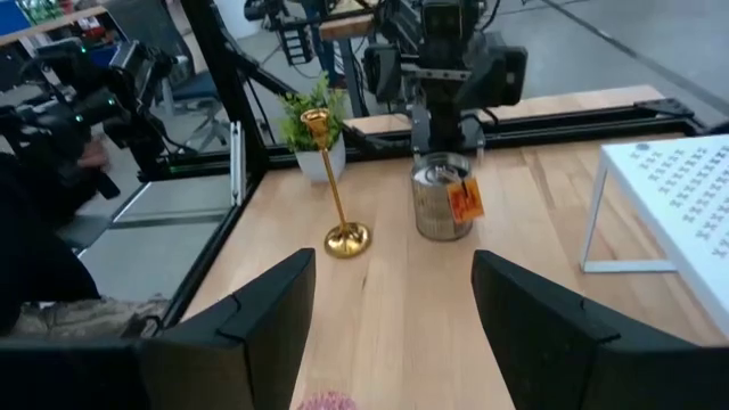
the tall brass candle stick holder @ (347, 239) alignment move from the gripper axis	3 centimeters to the left, then 17 centimeters down.
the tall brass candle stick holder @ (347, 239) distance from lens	50 centimeters.
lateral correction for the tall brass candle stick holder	3 centimeters to the left.
